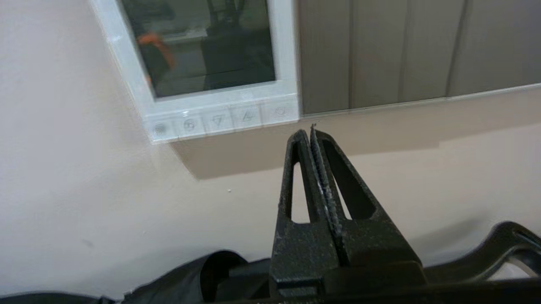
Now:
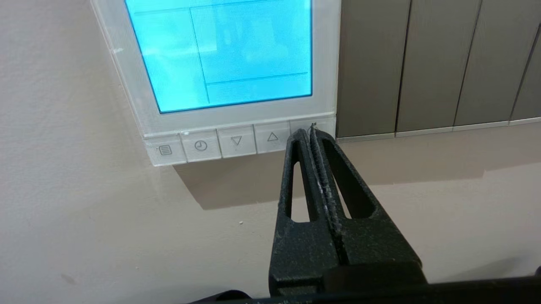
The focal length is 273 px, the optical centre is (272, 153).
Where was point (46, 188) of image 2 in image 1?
[65, 163]
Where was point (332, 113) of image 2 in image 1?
[295, 94]
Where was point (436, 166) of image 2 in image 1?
[394, 138]
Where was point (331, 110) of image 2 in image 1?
[294, 92]
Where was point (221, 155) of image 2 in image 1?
[206, 132]
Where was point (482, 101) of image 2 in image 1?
[422, 80]
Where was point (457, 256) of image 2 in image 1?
[422, 218]
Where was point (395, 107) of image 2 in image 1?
[348, 87]
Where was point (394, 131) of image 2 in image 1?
[349, 107]
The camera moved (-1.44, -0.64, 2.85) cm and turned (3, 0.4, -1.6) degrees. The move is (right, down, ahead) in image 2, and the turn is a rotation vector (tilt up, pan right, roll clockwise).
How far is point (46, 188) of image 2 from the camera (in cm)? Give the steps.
Match in image 1: (65, 163)
Lens distortion: small
Corrected for the turn = (65, 163) rotated by (-3, -0.4, 1.6) degrees = (61, 172)
Disparity in y = 172 − 188 = -16 px
Pixels from centre = 172 − 153 = 19 px
Depth = (focal length × move down − pixels from centre × move ahead) / disparity = (273 × (-0.64) − 19 × 2.85) / (-16) = (-174.72 − 54.15) / (-16) = -228.87 / (-16) = 14.3 cm
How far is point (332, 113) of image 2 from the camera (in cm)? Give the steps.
Match in image 1: (295, 94)
Lens distortion: small
Corrected for the turn = (295, 94) rotated by (-3, -0.4, 1.6) degrees = (294, 109)
Disparity in x = 294 − 332 = -38 px
Pixels from centre = 294 − 272 = 22 px
Depth = (focal length × move right − pixels from centre × move ahead) / disparity = (273 × (-1.44) − 22 × 2.85) / (-38) = (-393.12 − 62.7) / (-38) = -455.82 / (-38) = 12.0 cm
